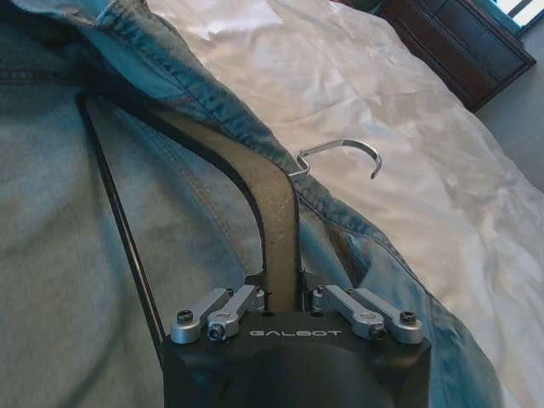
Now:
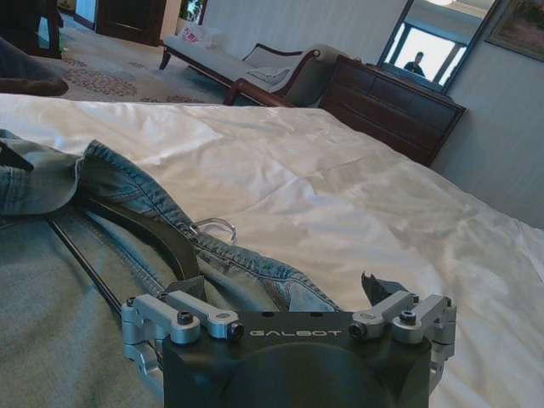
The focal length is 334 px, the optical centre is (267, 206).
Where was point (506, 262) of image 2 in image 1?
[537, 243]
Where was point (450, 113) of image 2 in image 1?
[515, 62]
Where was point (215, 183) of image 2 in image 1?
[267, 80]
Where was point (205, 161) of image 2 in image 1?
[259, 49]
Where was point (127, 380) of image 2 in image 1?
[158, 303]
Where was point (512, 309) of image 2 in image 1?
[541, 297]
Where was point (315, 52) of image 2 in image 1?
out of view
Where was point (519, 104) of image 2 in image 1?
out of view
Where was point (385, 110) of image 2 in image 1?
[445, 39]
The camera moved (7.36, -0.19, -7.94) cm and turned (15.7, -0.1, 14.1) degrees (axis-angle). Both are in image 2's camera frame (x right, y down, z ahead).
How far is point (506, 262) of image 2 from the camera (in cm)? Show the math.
In image 1: (537, 243)
Lens distortion: small
With the camera's turn undone = (537, 243) rotated by (-15.7, 0.1, -14.1) degrees = (562, 267)
Parallax in x = 562 - 506 = 56 px
Pixels from centre = 562 - 267 = 295 px
Depth = (focal length * move right - pixels from centre * move ahead) / parallax = (334 * 7.36 - 295 * (-7.94)) / 56 = (2458.24 - (-2342.3)) / 56 = 4800.54 / 56 = 85.7 cm
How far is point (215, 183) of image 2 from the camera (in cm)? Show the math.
In image 1: (267, 80)
Lens distortion: small
With the camera's turn undone = (267, 80) rotated by (-15.7, 0.1, -14.1) degrees = (250, 180)
Parallax in x = 250 - 215 = 35 px
Pixels from centre = 250 - 267 = -17 px
Depth = (focal length * move right - pixels from centre * move ahead) / parallax = (334 * 7.36 - (-17) * (-7.94)) / 35 = (2458.24 - 134.98) / 35 = 2323.26 / 35 = 66.4 cm
